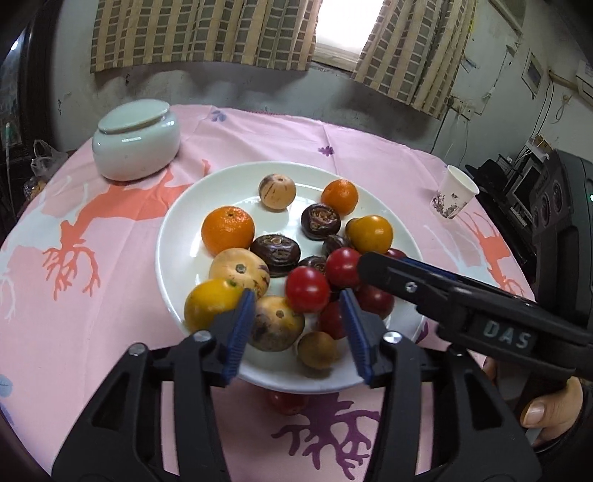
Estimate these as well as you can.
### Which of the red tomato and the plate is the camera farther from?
plate

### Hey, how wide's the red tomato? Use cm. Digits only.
3.0

